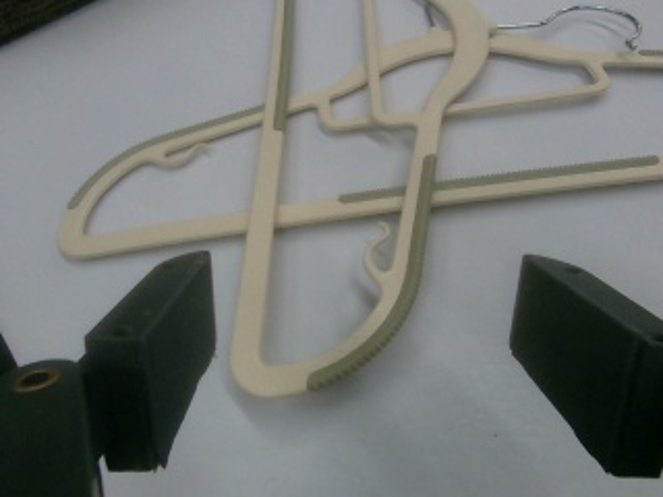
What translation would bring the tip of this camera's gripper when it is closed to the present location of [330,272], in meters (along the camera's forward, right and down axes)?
(0.085, -0.007, 0.004)

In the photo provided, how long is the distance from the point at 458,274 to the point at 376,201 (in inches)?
1.94

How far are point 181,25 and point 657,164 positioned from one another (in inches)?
11.43

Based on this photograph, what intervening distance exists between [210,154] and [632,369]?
0.696ft

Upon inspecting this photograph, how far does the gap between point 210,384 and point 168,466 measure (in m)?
0.032

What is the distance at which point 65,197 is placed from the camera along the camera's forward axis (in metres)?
0.229

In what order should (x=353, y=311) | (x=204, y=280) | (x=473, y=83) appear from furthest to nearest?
(x=473, y=83)
(x=353, y=311)
(x=204, y=280)

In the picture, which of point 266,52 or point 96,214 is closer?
point 96,214

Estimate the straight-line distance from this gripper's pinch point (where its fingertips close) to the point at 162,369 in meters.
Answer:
0.054

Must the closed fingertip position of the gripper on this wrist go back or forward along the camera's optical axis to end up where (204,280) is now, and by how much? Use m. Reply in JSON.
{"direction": "back", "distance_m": 0.020}

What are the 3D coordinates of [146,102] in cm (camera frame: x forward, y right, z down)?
(26.2, -10.9, -8.6)

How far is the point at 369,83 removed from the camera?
25.1 cm

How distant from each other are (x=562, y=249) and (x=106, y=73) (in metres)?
0.277

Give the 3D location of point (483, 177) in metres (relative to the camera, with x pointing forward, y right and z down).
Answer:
(0.215, 0.072, -0.034)

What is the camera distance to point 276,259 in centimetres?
20.2

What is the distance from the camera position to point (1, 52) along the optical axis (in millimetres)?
296

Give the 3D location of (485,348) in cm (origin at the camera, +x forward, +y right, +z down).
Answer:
(17.7, 6.0, 3.9)

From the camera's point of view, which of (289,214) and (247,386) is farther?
(289,214)

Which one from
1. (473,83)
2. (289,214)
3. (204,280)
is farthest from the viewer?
(473,83)

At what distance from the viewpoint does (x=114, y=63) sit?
0.929 feet

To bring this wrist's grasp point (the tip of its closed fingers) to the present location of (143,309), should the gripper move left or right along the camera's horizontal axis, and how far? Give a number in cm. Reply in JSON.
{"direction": "left", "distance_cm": 3.8}

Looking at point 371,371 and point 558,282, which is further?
point 371,371

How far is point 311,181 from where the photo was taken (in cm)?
22.4

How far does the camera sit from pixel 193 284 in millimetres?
88

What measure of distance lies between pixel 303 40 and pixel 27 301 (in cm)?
21.3

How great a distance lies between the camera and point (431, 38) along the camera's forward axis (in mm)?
272

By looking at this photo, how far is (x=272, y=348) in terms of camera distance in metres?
0.182
